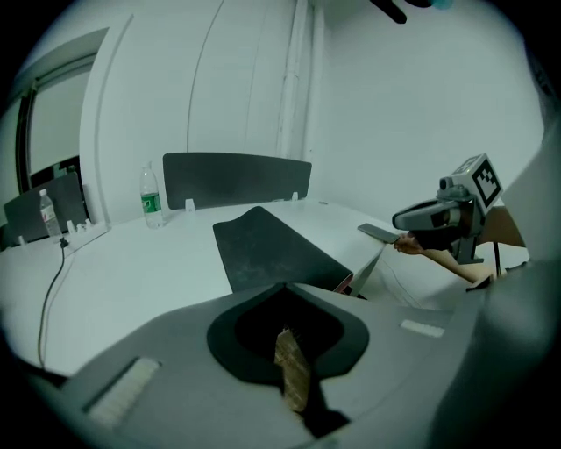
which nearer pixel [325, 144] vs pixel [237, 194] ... pixel [237, 194]
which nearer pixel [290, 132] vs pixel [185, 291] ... pixel [185, 291]
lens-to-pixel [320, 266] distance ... 25 centimetres
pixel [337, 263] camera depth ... 25 centimetres
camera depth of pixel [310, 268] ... 25 centimetres
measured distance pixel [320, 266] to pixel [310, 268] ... 2 centimetres
